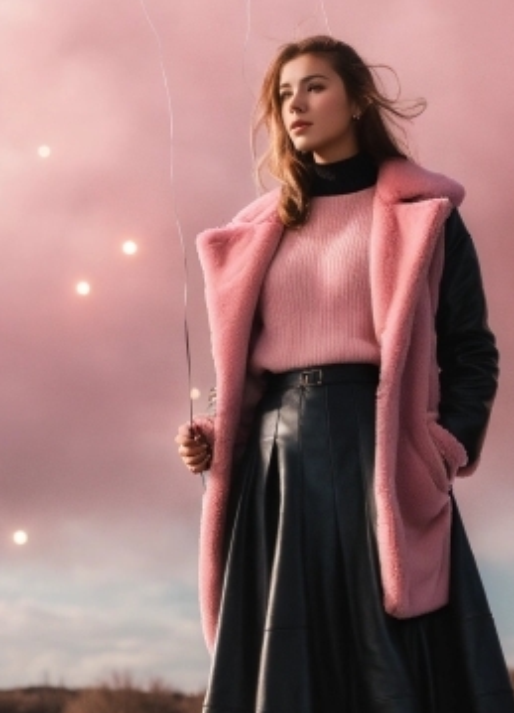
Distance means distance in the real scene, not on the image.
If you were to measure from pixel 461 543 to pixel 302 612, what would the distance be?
0.32m

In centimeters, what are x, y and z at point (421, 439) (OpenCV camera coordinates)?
(29, 15, 257)

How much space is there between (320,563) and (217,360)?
17.1 inches

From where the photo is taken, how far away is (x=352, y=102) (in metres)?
2.81

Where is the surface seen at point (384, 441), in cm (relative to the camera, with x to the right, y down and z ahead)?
(22, 15, 252)

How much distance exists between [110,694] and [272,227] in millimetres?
5552

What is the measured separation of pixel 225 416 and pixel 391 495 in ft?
1.29

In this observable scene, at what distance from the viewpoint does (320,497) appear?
2.60m

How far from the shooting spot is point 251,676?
2636 mm

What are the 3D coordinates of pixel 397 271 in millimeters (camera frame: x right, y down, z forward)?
(256, -155, 2617)

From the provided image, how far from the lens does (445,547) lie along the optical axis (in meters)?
2.60

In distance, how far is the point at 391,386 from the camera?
2535 mm

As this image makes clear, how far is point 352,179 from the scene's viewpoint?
9.21 ft

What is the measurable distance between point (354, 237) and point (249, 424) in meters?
0.41

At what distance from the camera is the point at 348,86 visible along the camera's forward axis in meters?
2.80

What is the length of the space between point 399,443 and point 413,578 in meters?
0.24

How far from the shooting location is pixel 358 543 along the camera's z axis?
2.57 meters

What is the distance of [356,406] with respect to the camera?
2620 millimetres
